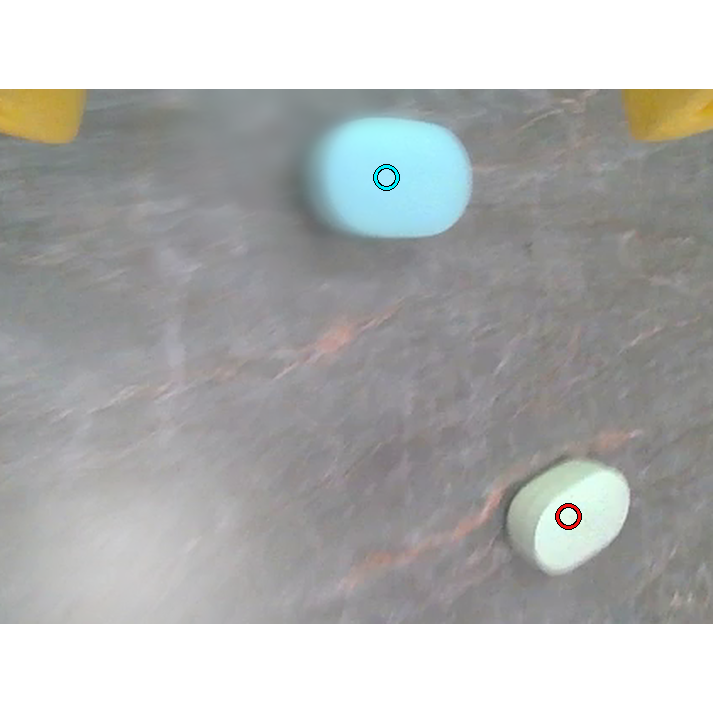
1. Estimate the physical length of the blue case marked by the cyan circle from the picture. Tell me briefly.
About 0.061 m, I think.
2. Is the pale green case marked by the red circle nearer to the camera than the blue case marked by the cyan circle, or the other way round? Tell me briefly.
Should be the blue case.
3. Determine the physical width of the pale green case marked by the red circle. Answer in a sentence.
It's about 0.062 m across.
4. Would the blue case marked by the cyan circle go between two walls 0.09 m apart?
Yes
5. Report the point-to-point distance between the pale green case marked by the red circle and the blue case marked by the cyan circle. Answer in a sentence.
The distance is about 0.171 m.
